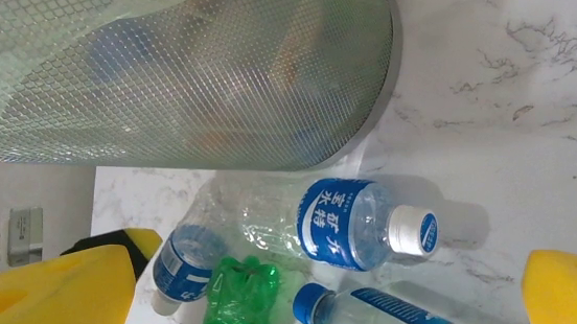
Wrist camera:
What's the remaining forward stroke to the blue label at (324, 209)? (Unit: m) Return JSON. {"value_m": 0.159}
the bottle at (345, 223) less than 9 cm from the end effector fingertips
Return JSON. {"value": false}
